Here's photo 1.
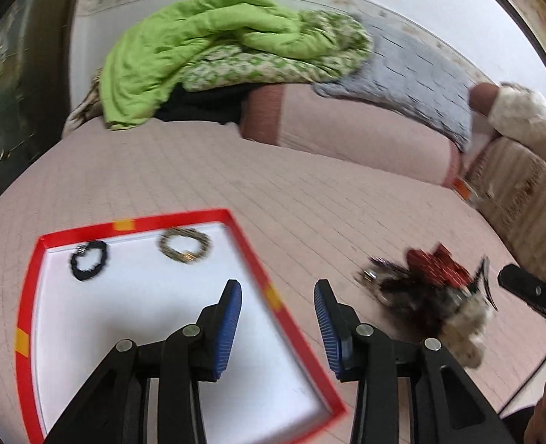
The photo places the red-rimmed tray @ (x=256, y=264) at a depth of 23.2 centimetres.
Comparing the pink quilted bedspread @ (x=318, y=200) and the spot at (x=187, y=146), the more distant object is the spot at (x=187, y=146).
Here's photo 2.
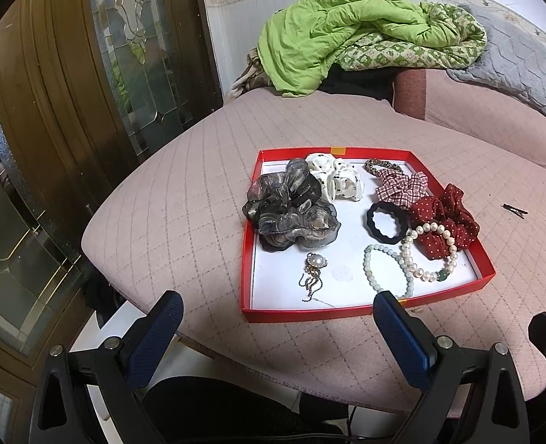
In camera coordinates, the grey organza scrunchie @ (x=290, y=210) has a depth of 21.5 centimetres.
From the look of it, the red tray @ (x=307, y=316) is 17.6 centimetres from the camera.
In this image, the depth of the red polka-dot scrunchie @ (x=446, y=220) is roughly 20.8 centimetres.
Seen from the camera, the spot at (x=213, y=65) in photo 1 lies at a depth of 51.3 centimetres.
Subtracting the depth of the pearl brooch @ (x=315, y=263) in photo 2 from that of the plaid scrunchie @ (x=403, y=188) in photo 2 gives 4.4 centimetres.
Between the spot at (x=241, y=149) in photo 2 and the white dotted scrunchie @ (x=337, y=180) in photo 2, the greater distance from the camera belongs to the spot at (x=241, y=149) in photo 2.
